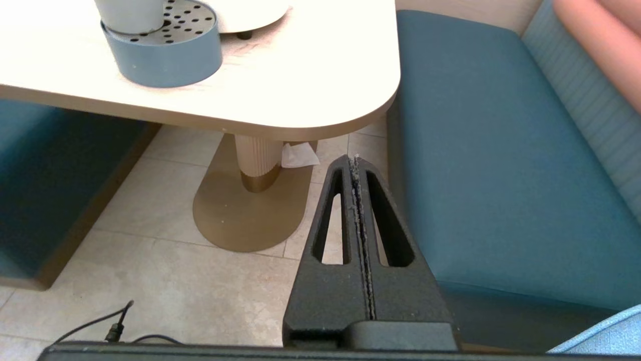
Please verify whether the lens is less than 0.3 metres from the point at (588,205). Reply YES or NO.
NO
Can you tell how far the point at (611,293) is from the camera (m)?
0.582
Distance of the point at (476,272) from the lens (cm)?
58.5
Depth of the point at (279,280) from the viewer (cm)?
96.4
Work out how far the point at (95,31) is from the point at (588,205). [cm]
94.4
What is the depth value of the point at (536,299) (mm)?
599
